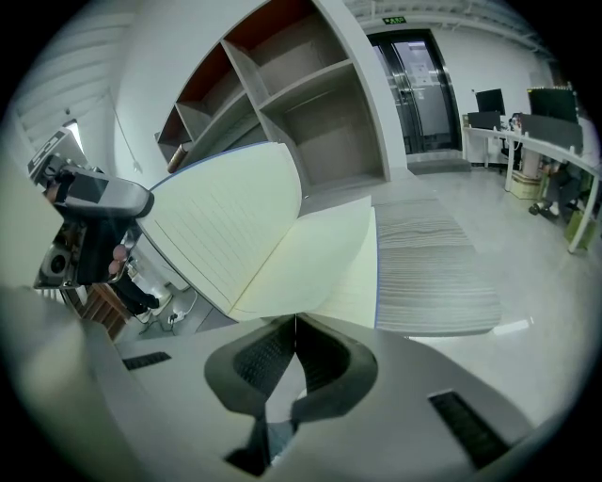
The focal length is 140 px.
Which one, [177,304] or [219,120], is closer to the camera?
[219,120]

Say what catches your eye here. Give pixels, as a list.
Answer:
- lifted lined pages [235,216]

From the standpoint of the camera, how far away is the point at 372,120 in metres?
0.248

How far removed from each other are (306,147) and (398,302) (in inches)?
19.54

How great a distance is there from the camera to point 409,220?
15.7 centimetres

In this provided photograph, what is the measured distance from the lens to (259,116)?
28.4 centimetres

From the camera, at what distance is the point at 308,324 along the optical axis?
0.090 metres

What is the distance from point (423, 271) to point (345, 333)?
91 mm

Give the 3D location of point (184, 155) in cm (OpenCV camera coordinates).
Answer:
(-47.5, -36.8, 44.5)

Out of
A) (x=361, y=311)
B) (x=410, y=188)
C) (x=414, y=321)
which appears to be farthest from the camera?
(x=410, y=188)

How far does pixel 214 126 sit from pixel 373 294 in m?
0.595

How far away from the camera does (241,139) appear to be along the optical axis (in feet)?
1.551

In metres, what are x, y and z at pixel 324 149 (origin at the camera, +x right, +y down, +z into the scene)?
(0.087, -0.303, 0.404)

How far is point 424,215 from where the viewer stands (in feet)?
0.497

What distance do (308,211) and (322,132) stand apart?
28.9cm

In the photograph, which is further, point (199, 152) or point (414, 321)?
point (199, 152)

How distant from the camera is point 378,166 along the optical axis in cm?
36.7

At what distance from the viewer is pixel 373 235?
16.4cm
